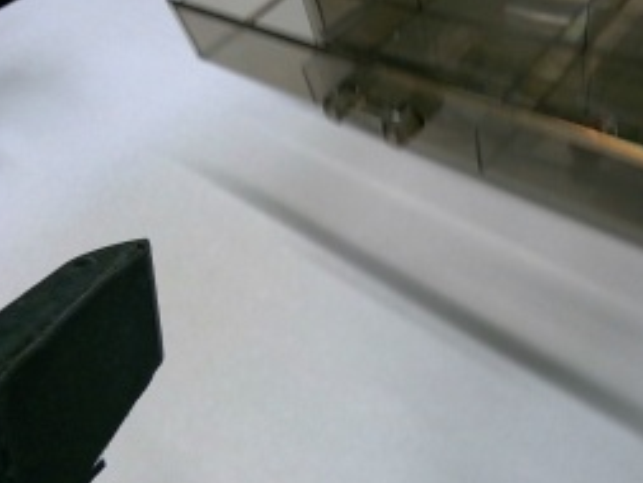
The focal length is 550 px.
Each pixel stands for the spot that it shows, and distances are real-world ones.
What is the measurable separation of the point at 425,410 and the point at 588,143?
0.359 feet

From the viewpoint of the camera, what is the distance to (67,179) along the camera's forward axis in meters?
0.338

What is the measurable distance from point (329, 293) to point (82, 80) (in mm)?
287

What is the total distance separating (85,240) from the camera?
11.74 inches

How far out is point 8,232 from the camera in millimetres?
319

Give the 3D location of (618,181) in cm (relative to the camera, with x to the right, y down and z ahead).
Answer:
(7.2, -1.4, 12.6)

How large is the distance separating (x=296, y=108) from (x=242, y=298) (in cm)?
13.1

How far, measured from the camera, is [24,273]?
294 millimetres

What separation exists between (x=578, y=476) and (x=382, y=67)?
0.137 m

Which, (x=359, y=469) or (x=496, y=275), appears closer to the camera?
(x=359, y=469)

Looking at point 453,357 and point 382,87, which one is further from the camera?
point 453,357

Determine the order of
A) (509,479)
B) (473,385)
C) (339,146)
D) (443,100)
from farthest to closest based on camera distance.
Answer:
(339,146)
(473,385)
(509,479)
(443,100)

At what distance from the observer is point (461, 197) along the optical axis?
0.248 meters

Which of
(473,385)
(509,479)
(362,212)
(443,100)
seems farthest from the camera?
(362,212)

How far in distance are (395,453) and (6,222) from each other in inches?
10.15

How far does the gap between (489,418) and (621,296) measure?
6.9cm

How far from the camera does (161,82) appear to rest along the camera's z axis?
383 mm

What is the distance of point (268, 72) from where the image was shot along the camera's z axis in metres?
0.211

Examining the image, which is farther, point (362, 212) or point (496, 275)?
point (362, 212)

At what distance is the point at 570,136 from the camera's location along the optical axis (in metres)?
0.126

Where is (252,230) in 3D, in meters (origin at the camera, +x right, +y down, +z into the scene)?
(-0.032, -0.006, 0.270)

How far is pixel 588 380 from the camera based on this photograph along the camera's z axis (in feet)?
0.596

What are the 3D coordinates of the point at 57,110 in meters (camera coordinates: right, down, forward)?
(-0.180, -0.090, 0.394)
